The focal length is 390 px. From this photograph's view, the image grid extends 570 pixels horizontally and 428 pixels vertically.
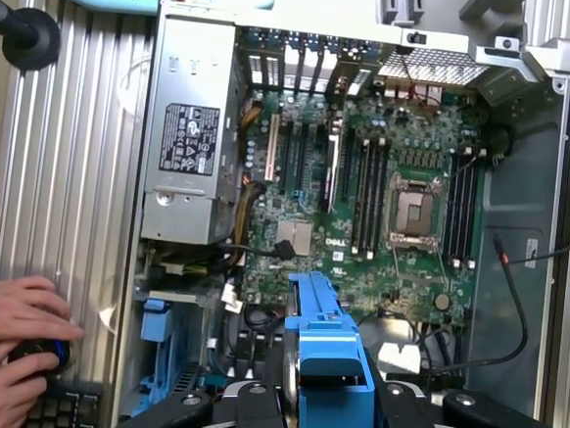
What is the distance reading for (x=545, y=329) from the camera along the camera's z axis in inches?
14.30

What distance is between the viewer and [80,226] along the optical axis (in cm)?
53.1

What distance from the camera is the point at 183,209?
1.187 feet

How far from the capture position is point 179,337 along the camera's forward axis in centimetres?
43.4

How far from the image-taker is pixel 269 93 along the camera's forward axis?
1.688ft

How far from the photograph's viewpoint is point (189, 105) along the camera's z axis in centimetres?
36.1

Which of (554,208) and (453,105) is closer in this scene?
(554,208)

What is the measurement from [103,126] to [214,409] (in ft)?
1.704

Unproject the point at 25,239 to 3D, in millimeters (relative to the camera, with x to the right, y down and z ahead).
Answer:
(-356, 35, 527)

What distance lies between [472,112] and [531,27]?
0.164 metres

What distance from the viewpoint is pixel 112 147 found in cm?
53.1

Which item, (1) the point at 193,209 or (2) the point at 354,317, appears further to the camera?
(2) the point at 354,317

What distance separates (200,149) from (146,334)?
184 mm

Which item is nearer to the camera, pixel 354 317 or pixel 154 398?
pixel 154 398

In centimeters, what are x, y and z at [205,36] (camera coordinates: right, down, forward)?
(-7.5, -16.7, 36.2)

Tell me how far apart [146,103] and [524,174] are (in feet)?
1.352

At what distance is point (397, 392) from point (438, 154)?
18.50 inches

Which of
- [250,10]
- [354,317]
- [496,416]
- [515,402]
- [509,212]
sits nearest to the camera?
[496,416]

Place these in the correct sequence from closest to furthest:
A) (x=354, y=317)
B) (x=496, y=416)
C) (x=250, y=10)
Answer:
(x=496, y=416) < (x=250, y=10) < (x=354, y=317)

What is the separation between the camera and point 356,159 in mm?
510

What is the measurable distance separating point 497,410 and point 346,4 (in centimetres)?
56.1

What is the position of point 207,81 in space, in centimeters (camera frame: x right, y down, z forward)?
(-7.3, -12.5, 36.2)

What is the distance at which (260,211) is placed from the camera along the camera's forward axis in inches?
20.06
